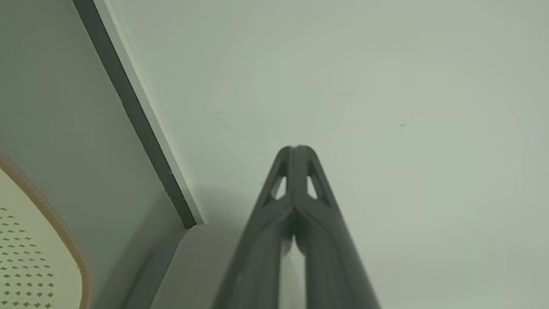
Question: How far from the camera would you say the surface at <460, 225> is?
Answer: 0.794 m.

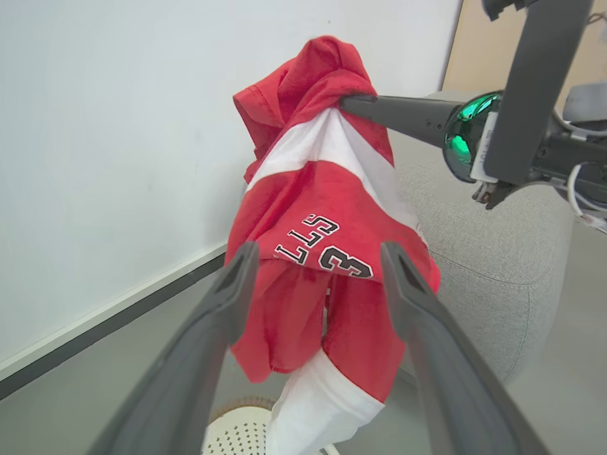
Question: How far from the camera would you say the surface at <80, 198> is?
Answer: 0.519 m.

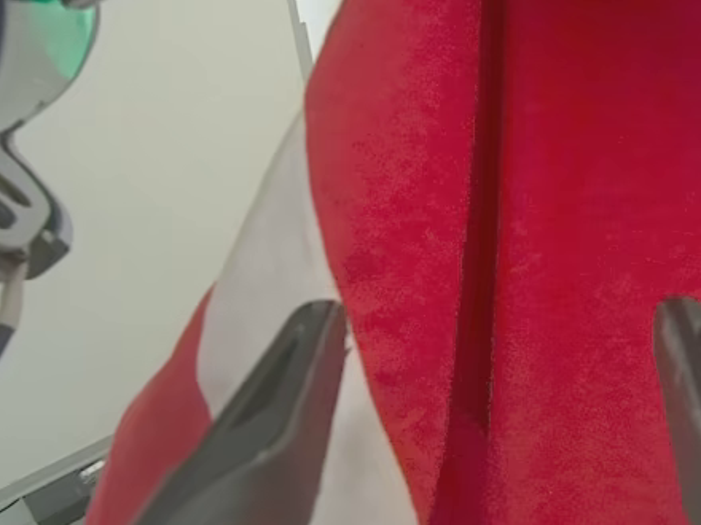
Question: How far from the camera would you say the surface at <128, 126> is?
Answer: 0.897 m.

